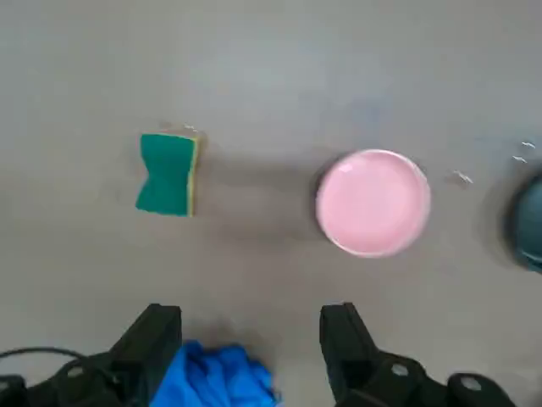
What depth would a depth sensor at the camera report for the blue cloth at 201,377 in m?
0.465 meters

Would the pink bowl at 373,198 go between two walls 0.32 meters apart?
yes

